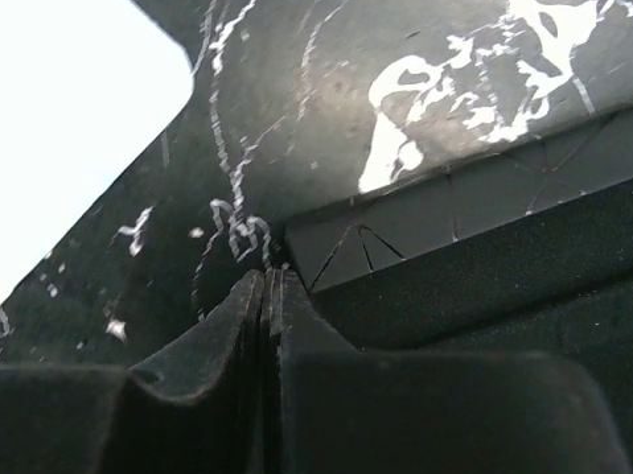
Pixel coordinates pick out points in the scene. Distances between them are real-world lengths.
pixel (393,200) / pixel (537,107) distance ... 5.4 cm
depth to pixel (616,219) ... 16.6 cm
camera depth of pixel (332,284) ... 16.4 cm
